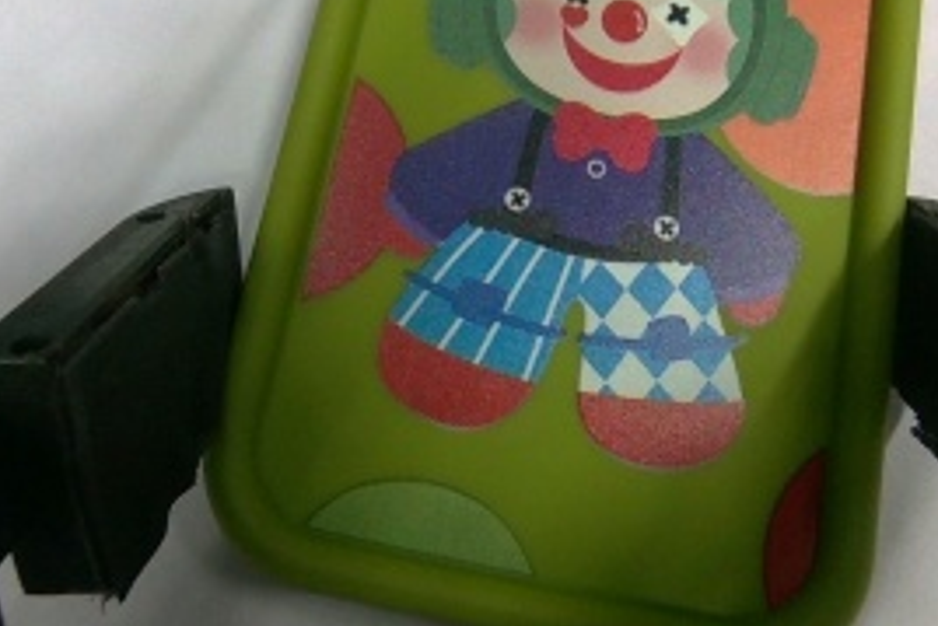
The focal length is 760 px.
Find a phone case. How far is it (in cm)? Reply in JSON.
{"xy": [554, 421], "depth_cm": 8.0}
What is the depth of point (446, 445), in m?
0.080
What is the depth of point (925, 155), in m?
0.104
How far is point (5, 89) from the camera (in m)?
0.105
